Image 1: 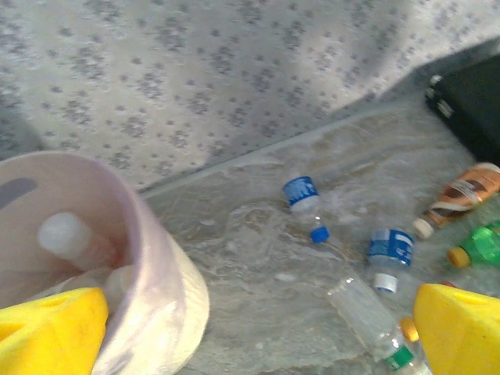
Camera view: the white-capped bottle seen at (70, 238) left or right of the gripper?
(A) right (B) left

(B)

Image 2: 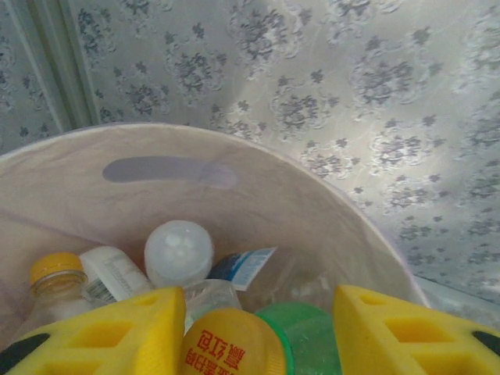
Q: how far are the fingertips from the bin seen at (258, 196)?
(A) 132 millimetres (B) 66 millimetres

(A)

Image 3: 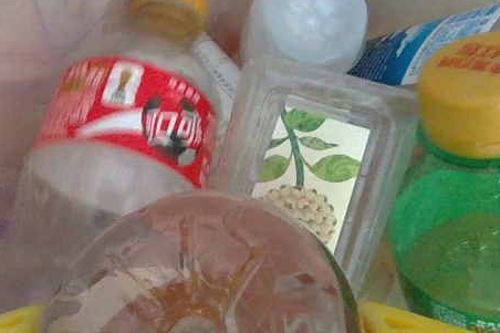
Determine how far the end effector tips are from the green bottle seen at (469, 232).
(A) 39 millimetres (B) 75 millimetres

(B)

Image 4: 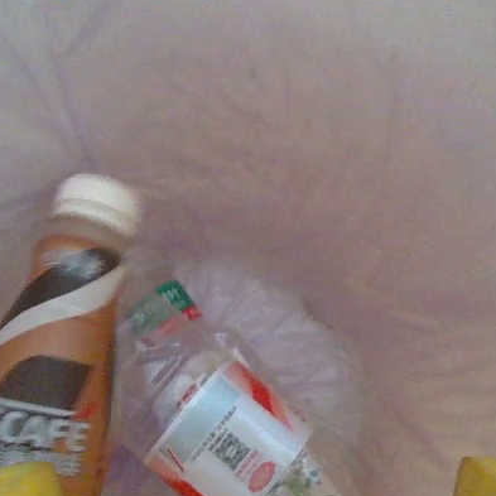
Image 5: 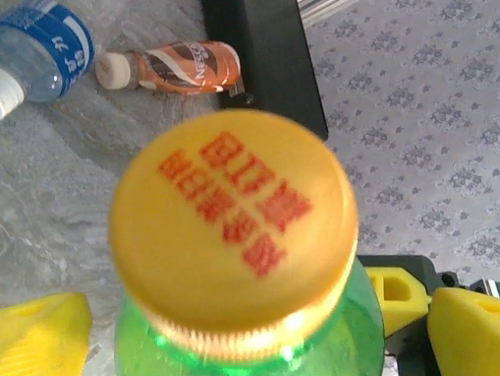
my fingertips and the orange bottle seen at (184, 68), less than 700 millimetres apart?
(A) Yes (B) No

(A)

